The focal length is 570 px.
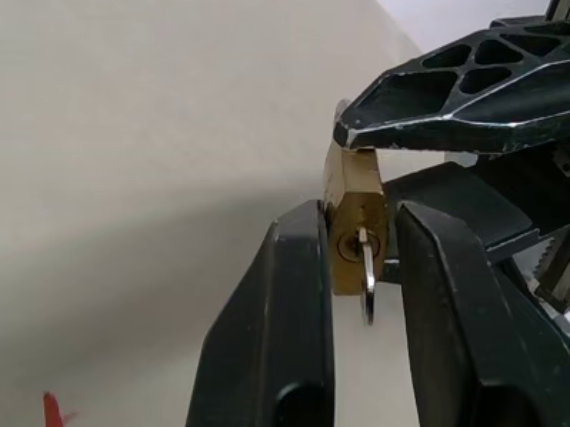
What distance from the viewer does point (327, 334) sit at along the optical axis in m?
0.07

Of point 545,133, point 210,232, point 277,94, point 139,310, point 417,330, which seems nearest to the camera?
point 417,330

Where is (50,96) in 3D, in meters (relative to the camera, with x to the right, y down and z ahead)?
(-0.081, -0.041, 0.197)

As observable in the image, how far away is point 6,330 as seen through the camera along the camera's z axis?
5.73 inches

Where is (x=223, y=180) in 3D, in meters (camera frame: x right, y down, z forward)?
(-0.026, -0.014, 0.241)

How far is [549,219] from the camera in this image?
131mm

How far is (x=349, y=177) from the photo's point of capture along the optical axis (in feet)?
0.32

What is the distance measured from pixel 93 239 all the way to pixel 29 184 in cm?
2.5

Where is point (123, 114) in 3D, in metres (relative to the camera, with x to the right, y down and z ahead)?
(-0.062, -0.038, 0.219)

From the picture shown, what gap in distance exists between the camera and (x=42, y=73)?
0.20m

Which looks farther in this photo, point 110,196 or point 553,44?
point 110,196

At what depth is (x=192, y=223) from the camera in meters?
0.21

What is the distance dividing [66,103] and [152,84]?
0.05 metres

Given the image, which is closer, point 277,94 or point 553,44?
point 553,44

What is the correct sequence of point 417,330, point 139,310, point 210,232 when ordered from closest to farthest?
point 417,330, point 139,310, point 210,232

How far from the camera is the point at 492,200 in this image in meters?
0.13

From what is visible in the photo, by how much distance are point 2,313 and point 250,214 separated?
11.2cm

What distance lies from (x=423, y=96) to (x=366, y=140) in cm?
1.3

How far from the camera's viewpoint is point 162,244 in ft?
0.65

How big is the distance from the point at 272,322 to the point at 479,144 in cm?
5.1

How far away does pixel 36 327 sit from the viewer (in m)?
0.15

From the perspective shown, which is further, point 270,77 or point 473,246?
point 270,77
